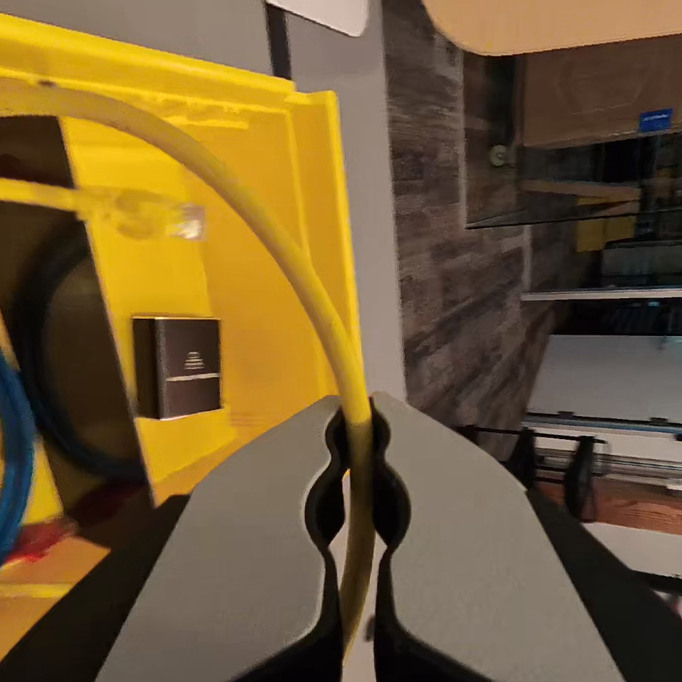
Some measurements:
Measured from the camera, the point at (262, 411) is 0.37 m away.
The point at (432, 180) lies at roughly 2.51 m from the camera.
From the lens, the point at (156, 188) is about 0.34 m away.
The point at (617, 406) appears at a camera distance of 4.00 m.
